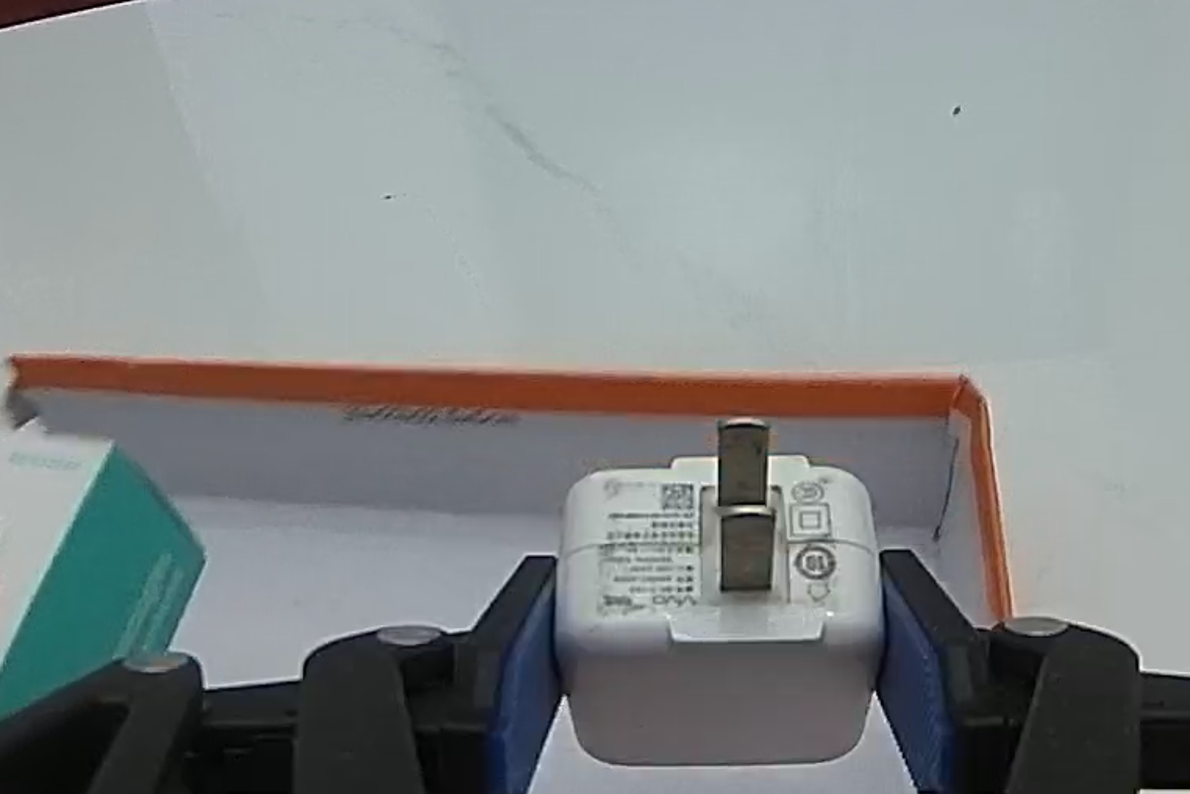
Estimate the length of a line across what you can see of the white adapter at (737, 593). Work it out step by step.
Physical span ≈ 3.5 cm
Opposite edges: (558, 593), (880, 593)
Span in pixels = 880 − 558 = 322 px
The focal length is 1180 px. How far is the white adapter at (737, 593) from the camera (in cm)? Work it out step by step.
Depth = focal length × physical span / span in pixels = 1180 × 3.5 / 322 = 12.8 cm
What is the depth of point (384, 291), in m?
0.337
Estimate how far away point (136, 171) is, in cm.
39.2
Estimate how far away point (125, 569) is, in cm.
15.0
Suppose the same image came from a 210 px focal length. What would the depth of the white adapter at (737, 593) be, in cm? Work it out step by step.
Depth = focal length × physical span / span in pixels = 210 × 3.5 / 322 = 2.3 cm
